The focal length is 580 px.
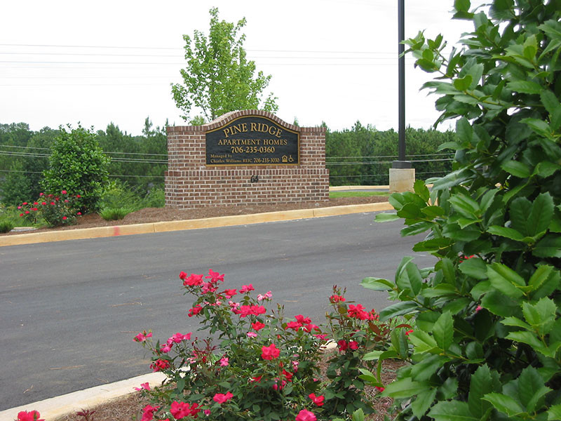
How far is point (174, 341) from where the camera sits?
313 centimetres

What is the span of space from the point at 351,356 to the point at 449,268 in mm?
1717

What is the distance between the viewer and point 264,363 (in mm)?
2807

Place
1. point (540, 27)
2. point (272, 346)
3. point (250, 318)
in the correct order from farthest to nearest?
point (250, 318), point (272, 346), point (540, 27)

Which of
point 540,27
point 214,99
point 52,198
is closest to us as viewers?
point 540,27

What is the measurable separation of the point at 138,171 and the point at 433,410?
31.3 metres

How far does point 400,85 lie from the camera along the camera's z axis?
17031 mm

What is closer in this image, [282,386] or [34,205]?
[282,386]

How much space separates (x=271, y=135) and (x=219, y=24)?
14.4 metres

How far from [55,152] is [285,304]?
11.3m

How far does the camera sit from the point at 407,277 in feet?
5.29

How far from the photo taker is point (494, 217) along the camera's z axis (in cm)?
139

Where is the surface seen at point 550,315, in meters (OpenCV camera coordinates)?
(0.56, 0.22, 1.19)

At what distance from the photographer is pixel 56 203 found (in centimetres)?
1416

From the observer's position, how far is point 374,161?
32.5 meters

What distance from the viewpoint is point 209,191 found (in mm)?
16188

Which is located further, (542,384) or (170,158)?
(170,158)

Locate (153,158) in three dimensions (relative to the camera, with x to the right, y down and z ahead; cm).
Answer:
(-701, -284, 3183)

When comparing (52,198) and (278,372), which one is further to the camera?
(52,198)

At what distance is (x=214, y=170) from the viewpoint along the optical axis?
16312 mm

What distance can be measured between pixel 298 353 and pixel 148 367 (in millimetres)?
2160

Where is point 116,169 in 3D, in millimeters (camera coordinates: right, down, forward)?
(-8722, -2185, 30766)

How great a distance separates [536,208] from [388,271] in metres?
7.06
